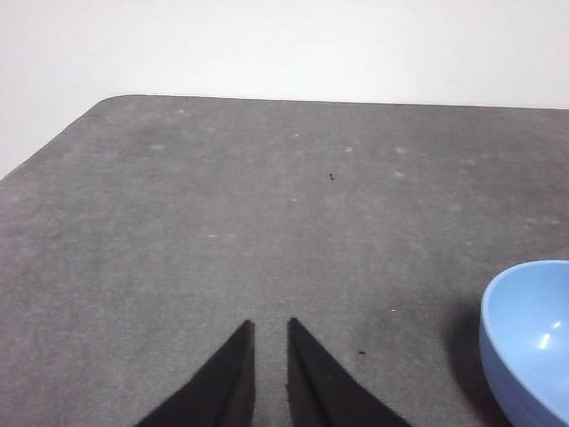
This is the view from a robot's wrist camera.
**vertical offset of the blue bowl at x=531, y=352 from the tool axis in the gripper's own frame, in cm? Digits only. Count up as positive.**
-9.2

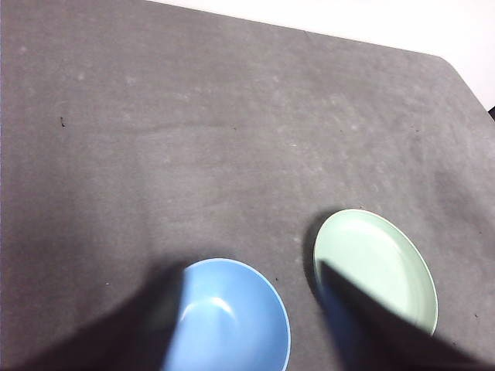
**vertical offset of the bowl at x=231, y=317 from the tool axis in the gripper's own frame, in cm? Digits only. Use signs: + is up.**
-19.9

